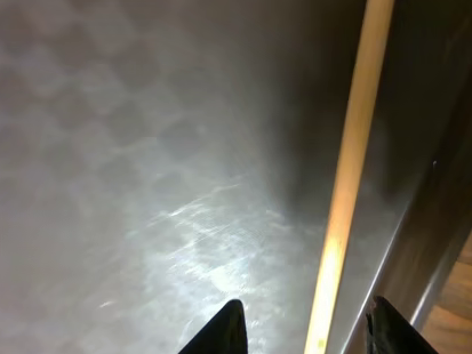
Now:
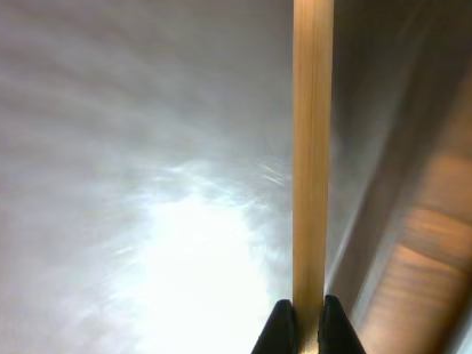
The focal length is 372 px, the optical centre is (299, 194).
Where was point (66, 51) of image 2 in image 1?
[37, 78]
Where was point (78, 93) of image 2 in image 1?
[51, 126]
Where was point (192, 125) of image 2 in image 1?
[186, 164]
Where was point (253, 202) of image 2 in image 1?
[258, 254]
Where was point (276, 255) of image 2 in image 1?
[284, 314]
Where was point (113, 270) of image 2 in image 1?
[94, 327]
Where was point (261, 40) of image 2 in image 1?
[269, 65]
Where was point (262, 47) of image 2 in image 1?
[271, 74]
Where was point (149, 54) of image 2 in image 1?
[134, 81]
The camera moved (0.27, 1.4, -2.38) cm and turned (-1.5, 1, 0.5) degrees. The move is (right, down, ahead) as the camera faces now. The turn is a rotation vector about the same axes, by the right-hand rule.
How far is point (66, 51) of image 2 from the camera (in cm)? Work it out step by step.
Match in image 1: (37, 78)
Lens distortion: small
Corrected for the turn = (37, 78) rotated by (1.5, -1, -0.5) degrees = (24, 68)
Shift in x = 24 - 66 = -42 px
Pixels from centre = 24 - 299 = -275 px
Depth = (focal length × move right - pixels from centre × move ahead) / shift = (372 × 0.27 - (-275) × (-2.38)) / (-42) = (100.44 - 654.5) / (-42) = -554.06 / (-42) = 13.2 cm
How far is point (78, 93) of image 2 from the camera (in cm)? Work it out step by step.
Match in image 1: (51, 126)
Lens distortion: small
Corrected for the turn = (51, 126) rotated by (1.5, -1, -0.5) degrees = (40, 117)
Shift in x = 40 - 78 = -38 px
Pixels from centre = 40 - 299 = -259 px
Depth = (focal length × move right - pixels from centre × move ahead) / shift = (372 × 0.27 - (-259) × (-2.38)) / (-38) = (100.44 - 616.42) / (-38) = -515.98 / (-38) = 13.6 cm
